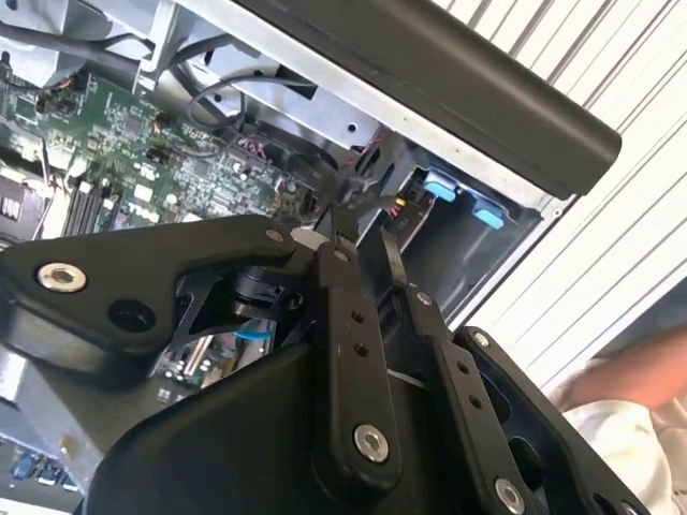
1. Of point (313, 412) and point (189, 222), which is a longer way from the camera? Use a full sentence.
Of the two, point (313, 412) and point (189, 222), the farther is point (189, 222).
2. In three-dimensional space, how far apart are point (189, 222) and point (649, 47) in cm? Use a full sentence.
The direct distance between point (189, 222) and point (649, 47) works out to 38.5 cm.
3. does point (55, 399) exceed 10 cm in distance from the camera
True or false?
false
